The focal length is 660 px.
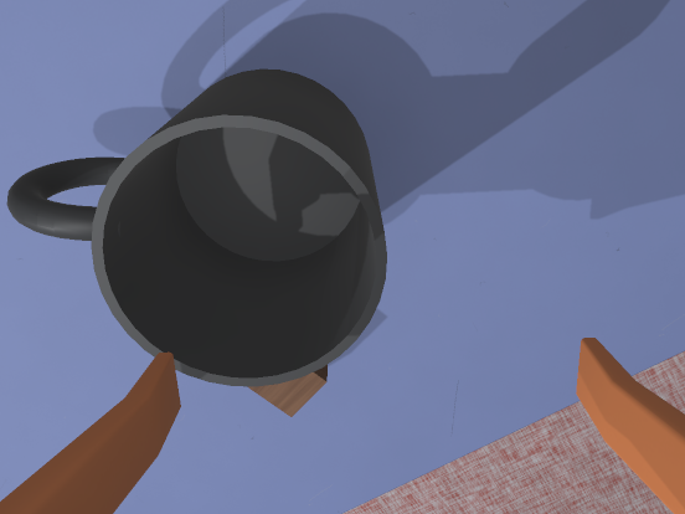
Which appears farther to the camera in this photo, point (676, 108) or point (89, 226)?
point (676, 108)

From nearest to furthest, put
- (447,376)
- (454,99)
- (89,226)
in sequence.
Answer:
(89,226)
(454,99)
(447,376)

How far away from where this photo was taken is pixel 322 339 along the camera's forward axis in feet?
0.66

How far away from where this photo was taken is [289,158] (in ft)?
0.85

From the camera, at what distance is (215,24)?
0.797 feet

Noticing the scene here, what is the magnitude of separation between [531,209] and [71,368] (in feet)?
0.70

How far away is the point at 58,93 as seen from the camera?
0.25 metres

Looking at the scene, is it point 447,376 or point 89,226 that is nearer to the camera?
point 89,226

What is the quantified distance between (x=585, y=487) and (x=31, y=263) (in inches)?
52.57

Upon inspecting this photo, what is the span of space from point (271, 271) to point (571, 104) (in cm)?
13.4

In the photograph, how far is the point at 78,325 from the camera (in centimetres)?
29.0

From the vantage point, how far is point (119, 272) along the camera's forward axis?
19.0cm

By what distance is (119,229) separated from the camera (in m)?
0.19

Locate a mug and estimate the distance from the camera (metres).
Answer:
[232,230], 0.269 metres

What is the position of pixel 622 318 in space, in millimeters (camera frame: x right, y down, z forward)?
(125, 27, 291)

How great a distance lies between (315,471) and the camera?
1.058ft

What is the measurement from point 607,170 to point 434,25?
91 millimetres

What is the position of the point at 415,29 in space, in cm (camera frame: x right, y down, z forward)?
(2.7, -8.4, 24.4)
